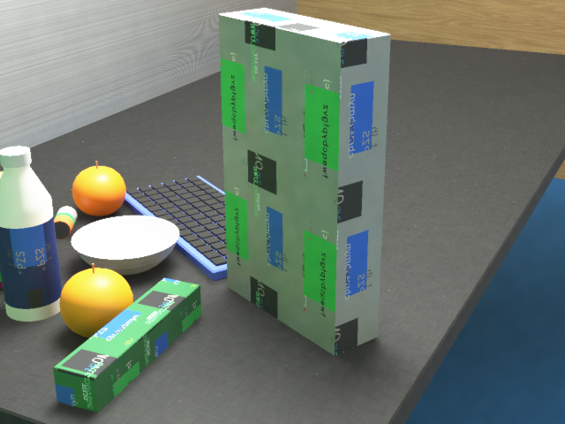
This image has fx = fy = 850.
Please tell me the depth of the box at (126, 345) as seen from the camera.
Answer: Approximately 30.9 inches.
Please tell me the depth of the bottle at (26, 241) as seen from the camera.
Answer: Approximately 34.2 inches.
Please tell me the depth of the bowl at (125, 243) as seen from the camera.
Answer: Approximately 41.8 inches.
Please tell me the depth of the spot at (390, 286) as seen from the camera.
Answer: Approximately 38.2 inches.
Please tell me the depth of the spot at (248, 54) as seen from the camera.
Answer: Approximately 32.6 inches.
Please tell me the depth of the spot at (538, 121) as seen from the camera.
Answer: Approximately 62.1 inches.
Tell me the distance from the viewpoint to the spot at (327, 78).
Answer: Approximately 29.2 inches.
